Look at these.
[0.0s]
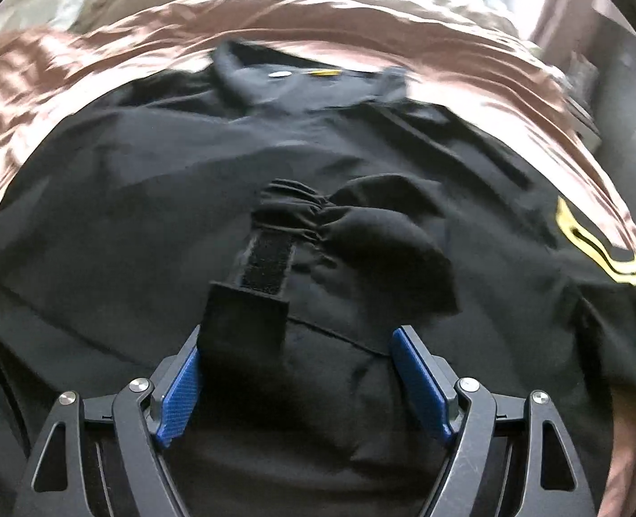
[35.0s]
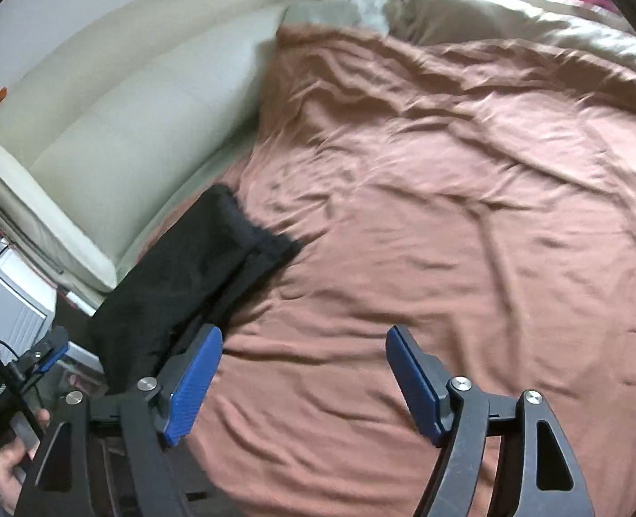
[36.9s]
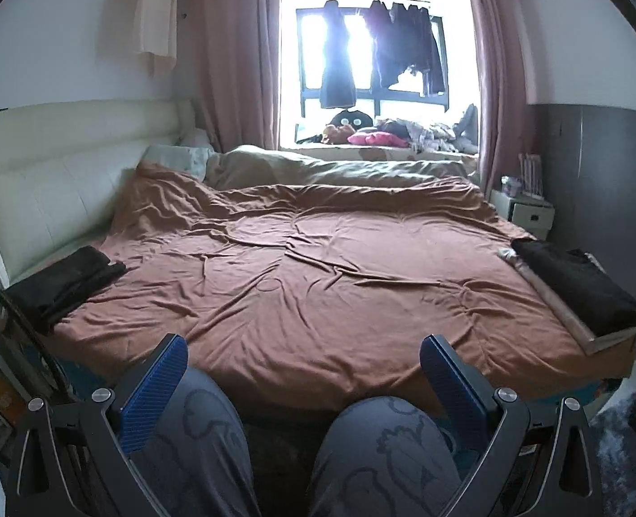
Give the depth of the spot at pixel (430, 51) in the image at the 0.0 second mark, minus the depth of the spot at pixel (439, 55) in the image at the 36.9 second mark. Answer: -1.298 m.
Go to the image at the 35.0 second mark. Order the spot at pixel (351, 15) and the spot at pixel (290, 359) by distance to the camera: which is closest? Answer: The spot at pixel (290, 359).
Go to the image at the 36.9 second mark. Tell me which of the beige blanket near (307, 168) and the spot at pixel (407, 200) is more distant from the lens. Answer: The beige blanket near (307, 168).
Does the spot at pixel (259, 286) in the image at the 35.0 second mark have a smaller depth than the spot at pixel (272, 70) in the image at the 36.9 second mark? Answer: Yep.
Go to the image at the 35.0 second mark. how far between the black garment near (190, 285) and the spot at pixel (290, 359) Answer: About 0.187 m.
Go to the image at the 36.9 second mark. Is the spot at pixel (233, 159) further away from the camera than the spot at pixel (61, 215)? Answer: Yep.
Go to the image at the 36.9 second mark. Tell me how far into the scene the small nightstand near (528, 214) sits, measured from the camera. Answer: About 1.401 m.
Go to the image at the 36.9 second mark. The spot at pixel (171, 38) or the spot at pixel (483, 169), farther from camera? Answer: The spot at pixel (483, 169).
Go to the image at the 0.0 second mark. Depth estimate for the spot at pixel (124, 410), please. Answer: About 0.058 m.
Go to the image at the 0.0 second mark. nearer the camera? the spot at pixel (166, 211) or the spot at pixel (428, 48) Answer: The spot at pixel (166, 211).
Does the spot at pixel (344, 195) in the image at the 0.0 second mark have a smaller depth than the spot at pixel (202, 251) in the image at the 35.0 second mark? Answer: Yep.
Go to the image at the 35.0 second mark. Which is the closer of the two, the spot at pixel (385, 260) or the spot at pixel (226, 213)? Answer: The spot at pixel (385, 260).
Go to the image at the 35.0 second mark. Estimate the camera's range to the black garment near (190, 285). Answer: About 0.390 m.
